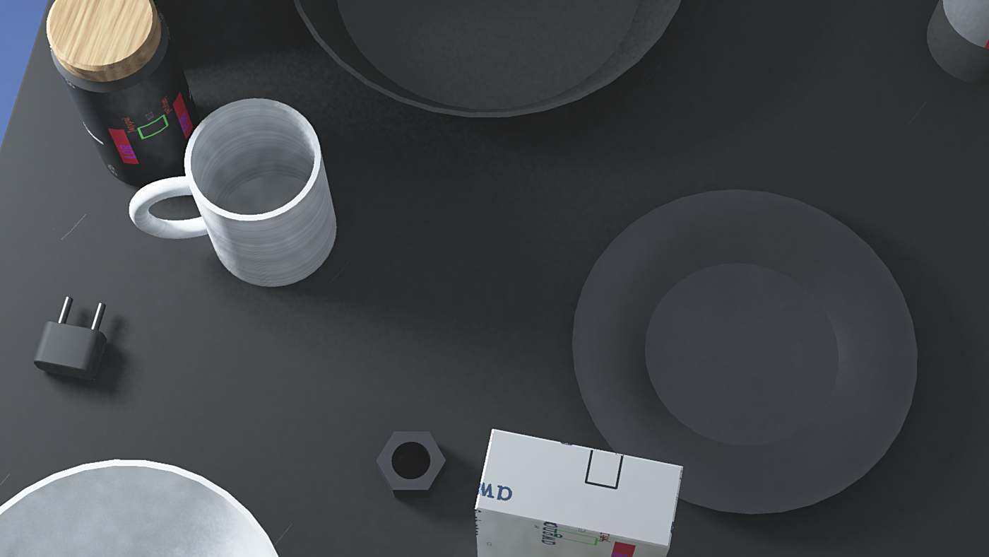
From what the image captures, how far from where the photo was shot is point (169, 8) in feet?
3.330

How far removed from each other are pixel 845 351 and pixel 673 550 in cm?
14.7

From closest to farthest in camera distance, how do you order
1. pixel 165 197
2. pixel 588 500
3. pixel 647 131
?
pixel 588 500 → pixel 165 197 → pixel 647 131

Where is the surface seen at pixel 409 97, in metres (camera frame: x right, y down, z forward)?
(-0.048, -0.102, 0.951)

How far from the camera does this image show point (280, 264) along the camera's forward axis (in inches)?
36.16

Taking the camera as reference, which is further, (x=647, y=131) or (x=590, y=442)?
(x=647, y=131)

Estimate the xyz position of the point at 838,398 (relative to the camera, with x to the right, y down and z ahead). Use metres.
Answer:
(0.187, 0.065, 0.914)

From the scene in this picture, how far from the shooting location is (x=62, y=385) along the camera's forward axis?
3.034ft

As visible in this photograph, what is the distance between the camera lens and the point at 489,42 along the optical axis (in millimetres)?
1001

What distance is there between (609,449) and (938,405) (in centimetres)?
18.2

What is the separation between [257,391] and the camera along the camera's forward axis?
0.923 m

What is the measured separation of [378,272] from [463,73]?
0.134 meters

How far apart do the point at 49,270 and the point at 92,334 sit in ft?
0.192

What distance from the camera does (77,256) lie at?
95.4cm

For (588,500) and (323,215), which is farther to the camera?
(323,215)

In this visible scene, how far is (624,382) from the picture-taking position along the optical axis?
0.913 metres

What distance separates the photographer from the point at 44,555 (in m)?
0.870
